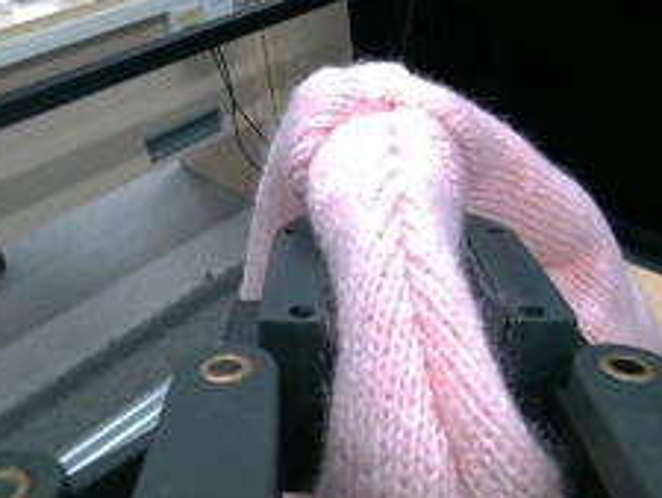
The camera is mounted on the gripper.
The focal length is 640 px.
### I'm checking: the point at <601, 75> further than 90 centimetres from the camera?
Yes.

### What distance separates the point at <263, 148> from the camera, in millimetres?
It's 1753 millimetres away.

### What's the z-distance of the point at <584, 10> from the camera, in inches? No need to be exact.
Roughly 48 inches.

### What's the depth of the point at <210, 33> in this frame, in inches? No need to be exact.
43 inches, roughly.

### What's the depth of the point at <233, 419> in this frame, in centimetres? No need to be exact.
I'd say 7 centimetres.

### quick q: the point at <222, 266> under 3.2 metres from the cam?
Yes.

